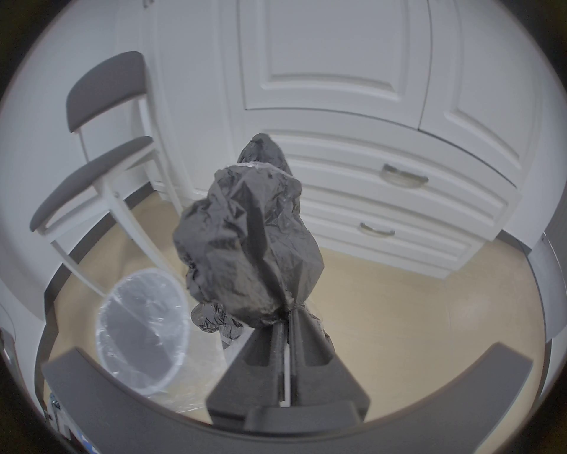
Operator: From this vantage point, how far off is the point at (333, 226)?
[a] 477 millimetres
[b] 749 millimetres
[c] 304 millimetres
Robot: [a]
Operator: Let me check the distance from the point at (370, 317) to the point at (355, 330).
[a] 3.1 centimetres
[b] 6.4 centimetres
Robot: [b]
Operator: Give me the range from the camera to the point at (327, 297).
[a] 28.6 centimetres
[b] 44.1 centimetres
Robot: [b]
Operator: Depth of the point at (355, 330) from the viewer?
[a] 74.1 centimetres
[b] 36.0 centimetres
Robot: [b]
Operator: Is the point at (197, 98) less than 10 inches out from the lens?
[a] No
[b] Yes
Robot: [a]
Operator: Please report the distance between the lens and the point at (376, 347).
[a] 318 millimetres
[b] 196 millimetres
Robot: [a]
